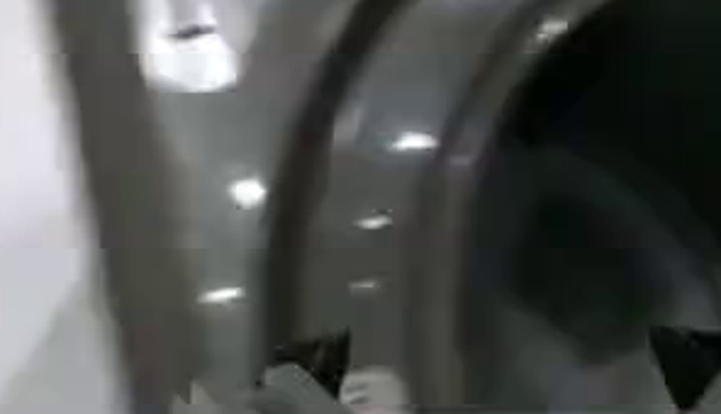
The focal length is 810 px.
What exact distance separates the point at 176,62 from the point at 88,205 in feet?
0.25

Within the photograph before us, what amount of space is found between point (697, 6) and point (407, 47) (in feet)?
0.54

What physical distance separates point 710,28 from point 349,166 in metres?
0.22

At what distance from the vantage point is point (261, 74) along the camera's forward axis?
37.3cm

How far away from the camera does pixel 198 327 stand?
0.35m

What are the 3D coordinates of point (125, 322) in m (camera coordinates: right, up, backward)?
(-0.098, -0.048, -0.361)

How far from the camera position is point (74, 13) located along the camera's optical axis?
38.8 cm

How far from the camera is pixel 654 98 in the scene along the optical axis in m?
0.43

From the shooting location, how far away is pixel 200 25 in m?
0.38

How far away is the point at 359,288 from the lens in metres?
0.35

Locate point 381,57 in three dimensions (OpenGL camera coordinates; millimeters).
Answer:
(11, 71, -379)

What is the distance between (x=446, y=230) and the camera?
35.1 cm

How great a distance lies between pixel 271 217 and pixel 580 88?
18.0 centimetres

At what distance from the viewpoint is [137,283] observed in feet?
1.19

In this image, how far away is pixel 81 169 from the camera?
0.38 meters

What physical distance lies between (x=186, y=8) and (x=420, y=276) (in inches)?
6.44

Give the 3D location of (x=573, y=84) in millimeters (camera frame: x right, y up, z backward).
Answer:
(113, 65, -414)
